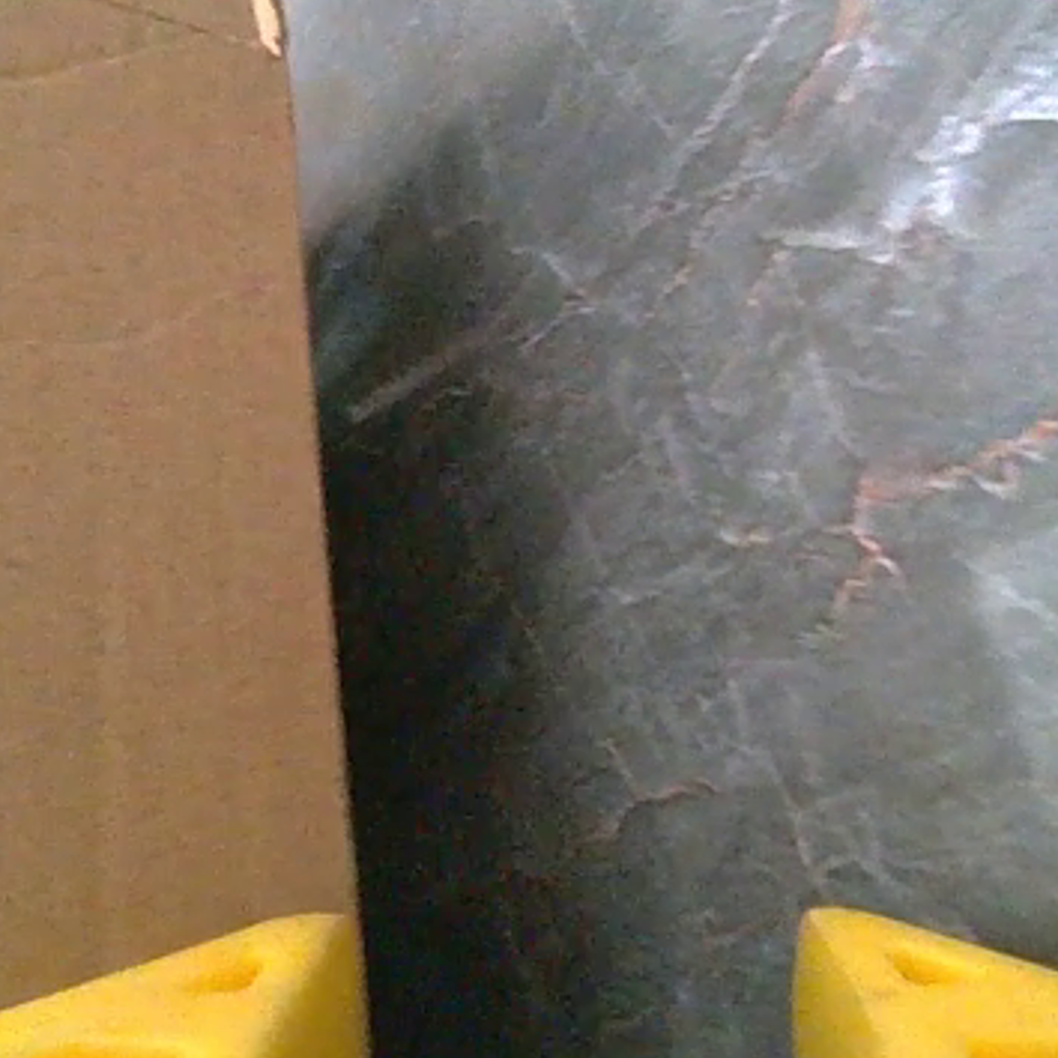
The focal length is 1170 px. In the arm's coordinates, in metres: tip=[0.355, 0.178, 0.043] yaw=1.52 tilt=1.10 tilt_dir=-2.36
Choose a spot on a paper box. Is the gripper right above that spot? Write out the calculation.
Paper box: pixel (97, 479)
Going straight down, the gripper lands at: (820, 933)
Offset right in the image ≈ -0.033 m
Offset up in the image ≈ 0.042 m
Image right, in the arm's axes = (cos(yaw), sin(yaw)) = (cos(1.52), sin(1.52)) = (0.051, 0.999)
Image up, in the arm's axes = (-sin(yaw), cos(yaw)) = (-0.999, 0.051)
Move = offset right × image right + offset up × image up = -0.033 × (0.051, 0.999) + 0.042 × (-0.999, 0.051) = (-0.044, -0.031) m
New position = tip + move = (0.355, 0.178) + (-0.044, -0.031) = (0.311, 0.147) m
Distance to move = √((-0.044)² + (-0.031)²) = 0.054 m
Lined up (within 0.02 m)? 0.054 ≥ 0.02, so no
